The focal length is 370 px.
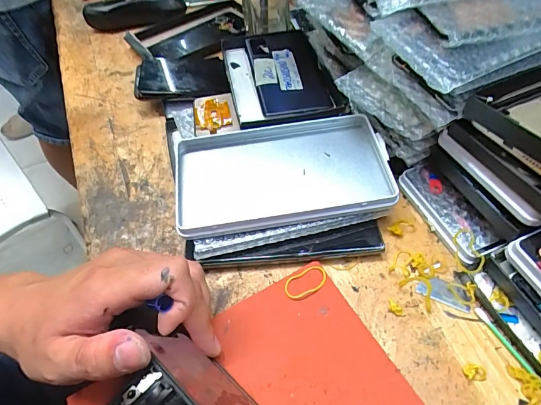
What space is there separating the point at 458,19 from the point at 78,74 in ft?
1.467

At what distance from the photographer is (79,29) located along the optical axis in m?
0.541

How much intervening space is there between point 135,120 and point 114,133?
0.028m

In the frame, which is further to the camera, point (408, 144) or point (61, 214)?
point (61, 214)

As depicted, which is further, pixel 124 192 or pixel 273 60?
pixel 273 60

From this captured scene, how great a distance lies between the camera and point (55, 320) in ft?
0.697

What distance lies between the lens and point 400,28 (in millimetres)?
259

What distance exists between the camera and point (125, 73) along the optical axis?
48.0 cm

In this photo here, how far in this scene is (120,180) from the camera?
37.5cm

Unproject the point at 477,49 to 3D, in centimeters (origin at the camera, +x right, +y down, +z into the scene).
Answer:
(13.3, -9.8, 23.9)

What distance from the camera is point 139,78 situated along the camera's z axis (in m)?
0.432

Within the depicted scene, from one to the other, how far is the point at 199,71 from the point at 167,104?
53 mm

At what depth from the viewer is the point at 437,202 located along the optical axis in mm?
313

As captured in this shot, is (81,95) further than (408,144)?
Yes

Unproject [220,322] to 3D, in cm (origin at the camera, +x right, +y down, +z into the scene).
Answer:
(-3.8, 9.0, 27.8)

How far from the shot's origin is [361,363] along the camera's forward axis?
255 millimetres

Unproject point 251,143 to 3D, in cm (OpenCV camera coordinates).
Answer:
(-1.8, -5.7, 35.6)

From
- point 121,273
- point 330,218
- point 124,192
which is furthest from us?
point 124,192

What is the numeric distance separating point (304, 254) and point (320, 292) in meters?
0.034

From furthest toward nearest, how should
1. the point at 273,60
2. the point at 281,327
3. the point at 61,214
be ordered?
the point at 61,214
the point at 273,60
the point at 281,327

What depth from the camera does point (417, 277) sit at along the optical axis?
294mm

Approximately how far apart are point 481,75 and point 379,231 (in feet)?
0.458

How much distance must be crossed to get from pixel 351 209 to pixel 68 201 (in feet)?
3.790
